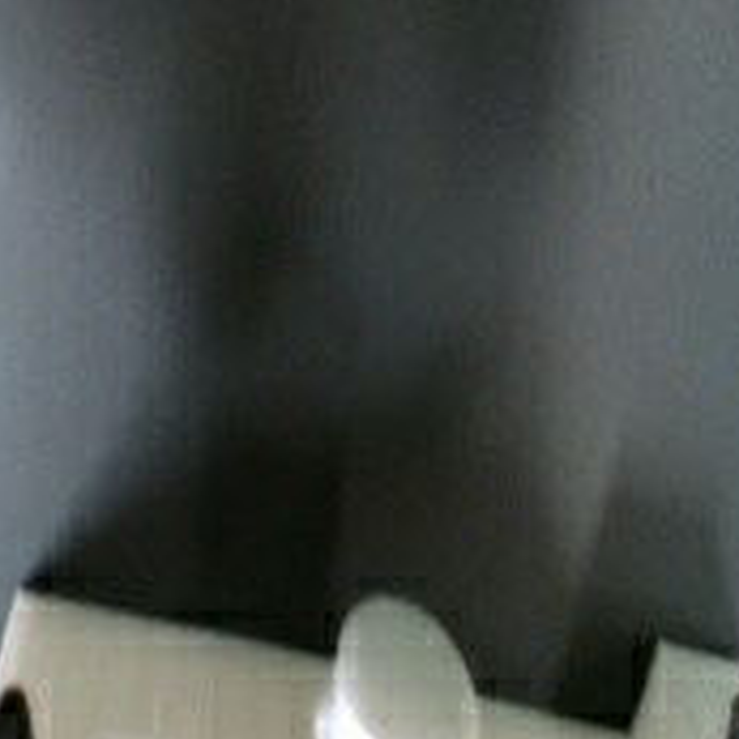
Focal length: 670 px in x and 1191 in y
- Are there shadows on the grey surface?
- Yes, there are dark, soft-edged shadows on it.
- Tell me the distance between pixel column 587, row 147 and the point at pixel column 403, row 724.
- 2.3 in
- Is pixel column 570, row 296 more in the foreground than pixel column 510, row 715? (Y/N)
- Y
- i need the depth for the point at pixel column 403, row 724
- 3.5 in
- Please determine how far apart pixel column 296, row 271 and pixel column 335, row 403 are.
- 0.6 in
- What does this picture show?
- It shows a blurry, dark grey surface with soft shadows, and pale off-white shapes along the bottom, one of them rounded at the top.
